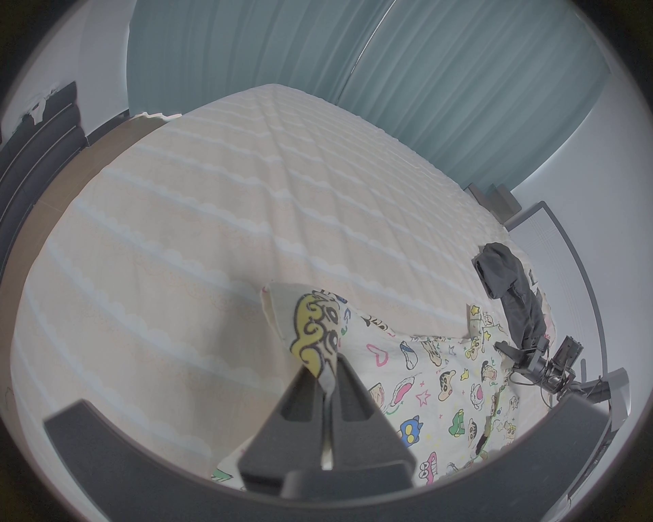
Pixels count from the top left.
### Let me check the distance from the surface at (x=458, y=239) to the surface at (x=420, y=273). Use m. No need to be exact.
0.30 metres

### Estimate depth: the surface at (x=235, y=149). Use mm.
264 millimetres

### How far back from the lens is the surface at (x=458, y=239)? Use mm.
457 millimetres

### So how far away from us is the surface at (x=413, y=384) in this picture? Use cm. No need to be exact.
17 centimetres

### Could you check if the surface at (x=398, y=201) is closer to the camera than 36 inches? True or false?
true

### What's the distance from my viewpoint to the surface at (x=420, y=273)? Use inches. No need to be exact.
12 inches

